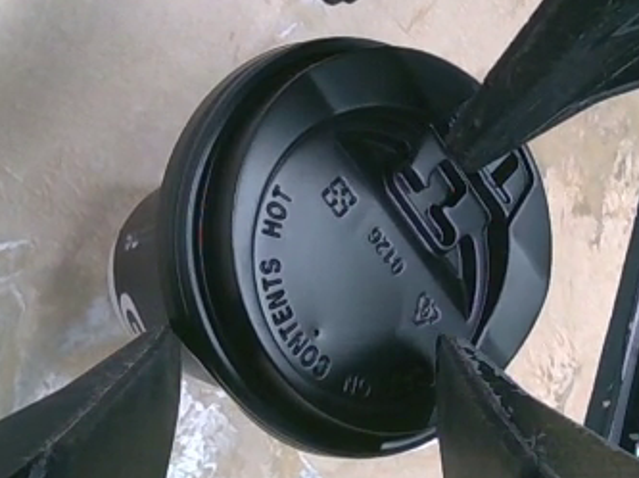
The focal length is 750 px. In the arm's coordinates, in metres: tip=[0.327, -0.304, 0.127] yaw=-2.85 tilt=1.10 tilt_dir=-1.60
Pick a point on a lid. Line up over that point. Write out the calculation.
Lid: at (344, 246)
Spot straight below the gripper: (304, 348)
Error right in the image ≈ 0.004 m
Error up in the image ≈ 0.020 m
Image right, in the arm's axes = (cos(yaw), sin(yaw)) = (cos(-2.85), sin(-2.85)) = (-0.958, -0.287)
Image up, in the arm's axes = (-sin(yaw), cos(yaw)) = (0.287, -0.958)
Move = error right · image right + error up · image up = 0.004 · (-0.958, -0.287) + 0.020 · (0.287, -0.958) = (0.002, -0.020) m
Goal = tip + move = (0.327, -0.304) + (0.002, -0.020) = (0.329, -0.324) m
Distance to move = √(0.002² + (-0.020)²) = 0.02010 m
Lined up already (within 0.02 m)? 0.02010 ≥ 0.02, so no
